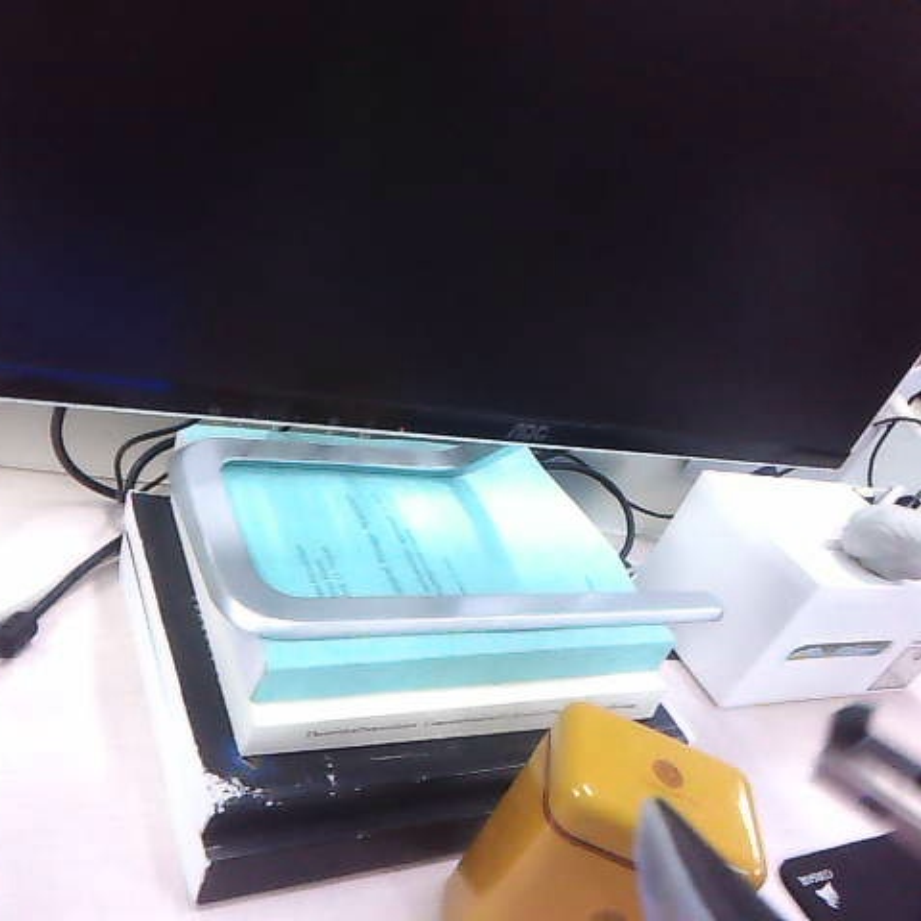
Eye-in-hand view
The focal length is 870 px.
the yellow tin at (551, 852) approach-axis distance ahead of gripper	6.2 inches
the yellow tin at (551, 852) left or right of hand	Right
